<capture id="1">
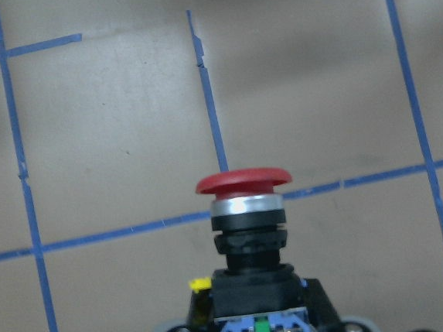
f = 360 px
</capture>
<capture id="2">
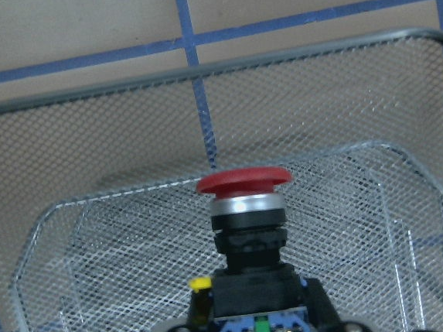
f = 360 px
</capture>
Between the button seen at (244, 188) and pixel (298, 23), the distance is 23 centimetres.
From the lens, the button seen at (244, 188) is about 16 centimetres away.
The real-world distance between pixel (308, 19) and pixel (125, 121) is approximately 19 centimetres.
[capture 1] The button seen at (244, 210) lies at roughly 13 centimetres from the camera.
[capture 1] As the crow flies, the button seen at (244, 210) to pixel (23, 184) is 40 centimetres.
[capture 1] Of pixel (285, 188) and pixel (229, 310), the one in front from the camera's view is pixel (229, 310).
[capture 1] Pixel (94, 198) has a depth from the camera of 43 centimetres.
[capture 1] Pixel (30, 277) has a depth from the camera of 43 centimetres.
